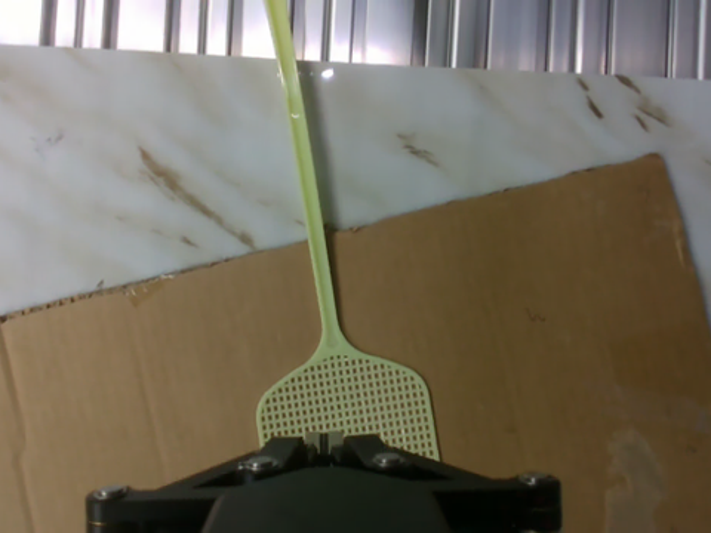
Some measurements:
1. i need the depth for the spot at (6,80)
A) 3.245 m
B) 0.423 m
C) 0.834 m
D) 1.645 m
B)
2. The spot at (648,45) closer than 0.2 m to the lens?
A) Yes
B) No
B)
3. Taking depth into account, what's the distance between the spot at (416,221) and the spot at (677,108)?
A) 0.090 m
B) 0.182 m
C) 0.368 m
B)
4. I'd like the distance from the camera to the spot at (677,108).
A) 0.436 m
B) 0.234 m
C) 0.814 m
A)
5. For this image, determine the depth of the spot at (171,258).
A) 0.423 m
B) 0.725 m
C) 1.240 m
A)
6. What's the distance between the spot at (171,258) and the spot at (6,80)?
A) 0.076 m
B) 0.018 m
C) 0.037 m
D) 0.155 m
D)
